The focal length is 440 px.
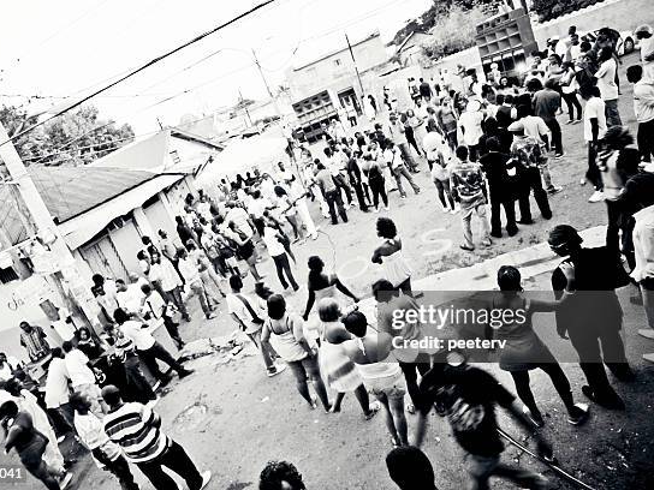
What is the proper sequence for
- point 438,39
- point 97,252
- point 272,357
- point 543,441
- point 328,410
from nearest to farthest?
point 543,441 < point 328,410 < point 272,357 < point 97,252 < point 438,39

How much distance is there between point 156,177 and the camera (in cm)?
1824

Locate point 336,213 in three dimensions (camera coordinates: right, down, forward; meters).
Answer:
(0.24, -0.89, 12.38)

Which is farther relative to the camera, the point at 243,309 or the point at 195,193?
the point at 195,193

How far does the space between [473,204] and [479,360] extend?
3.07 metres

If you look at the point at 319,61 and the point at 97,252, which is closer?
the point at 97,252

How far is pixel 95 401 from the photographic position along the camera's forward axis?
6312mm

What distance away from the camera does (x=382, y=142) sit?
12188 millimetres

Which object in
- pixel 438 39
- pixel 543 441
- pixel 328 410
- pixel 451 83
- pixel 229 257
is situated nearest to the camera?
pixel 543 441

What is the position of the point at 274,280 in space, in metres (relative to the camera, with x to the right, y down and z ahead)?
(-1.24, 0.84, 10.40)

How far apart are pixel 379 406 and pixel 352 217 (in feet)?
24.3

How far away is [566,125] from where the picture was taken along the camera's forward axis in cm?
1246

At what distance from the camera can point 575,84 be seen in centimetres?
1191

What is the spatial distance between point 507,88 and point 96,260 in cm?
1395

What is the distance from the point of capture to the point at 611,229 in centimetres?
481

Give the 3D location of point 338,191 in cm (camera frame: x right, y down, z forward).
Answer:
(29, -141, 1165)

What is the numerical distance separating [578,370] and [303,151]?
44.6ft

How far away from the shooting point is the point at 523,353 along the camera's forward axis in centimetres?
376

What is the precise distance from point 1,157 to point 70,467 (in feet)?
20.3

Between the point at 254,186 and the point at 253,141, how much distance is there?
6570 millimetres

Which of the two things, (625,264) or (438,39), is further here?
(438,39)

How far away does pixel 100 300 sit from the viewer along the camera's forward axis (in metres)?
10.3

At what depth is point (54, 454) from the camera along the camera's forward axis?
20.8ft
